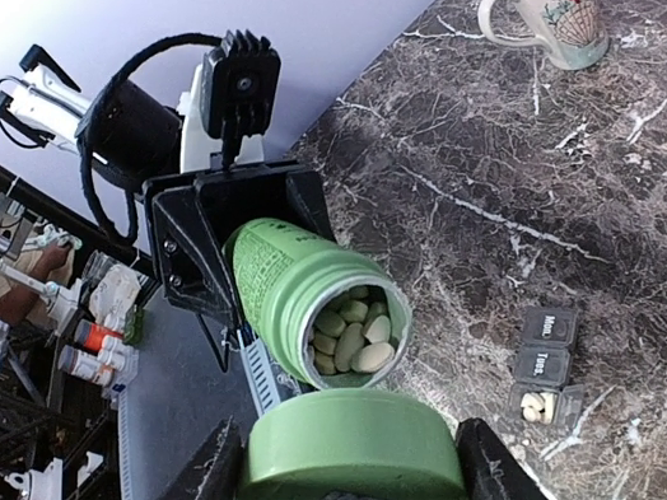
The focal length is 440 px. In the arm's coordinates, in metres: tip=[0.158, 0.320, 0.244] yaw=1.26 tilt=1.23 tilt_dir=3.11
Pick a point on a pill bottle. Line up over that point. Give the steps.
Pill bottle: pixel (289, 270)
Where the gripper would land: (350, 442)
Offset right in the image ~ -0.026 m
Offset up in the image ~ 0.059 m
Image right, in the arm's axes = (cos(yaw), sin(yaw)) = (cos(1.26), sin(1.26)) = (0.306, 0.952)
Image up, in the arm's axes = (-sin(yaw), cos(yaw)) = (-0.952, 0.306)
Move = offset right * image right + offset up * image up = -0.026 * (0.306, 0.952) + 0.059 * (-0.952, 0.306) = (-0.064, -0.007) m
New position = tip + move = (0.158, 0.320) + (-0.064, -0.007) = (0.094, 0.313) m
Length of the move = sqrt((-0.064)**2 + (-0.007)**2) = 0.064 m
Lined up to begin with (within 0.02 m)? 0.064 >= 0.02, so no
